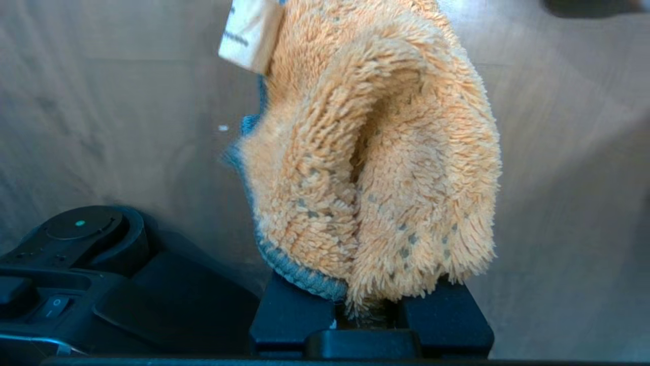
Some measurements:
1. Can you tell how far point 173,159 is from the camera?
45.8 cm
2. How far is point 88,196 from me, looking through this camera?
49.2 cm
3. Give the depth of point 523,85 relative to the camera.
39.6 cm
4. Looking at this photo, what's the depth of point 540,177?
44.8 cm
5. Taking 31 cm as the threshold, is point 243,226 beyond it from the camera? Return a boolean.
true
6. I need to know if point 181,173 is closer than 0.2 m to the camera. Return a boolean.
false
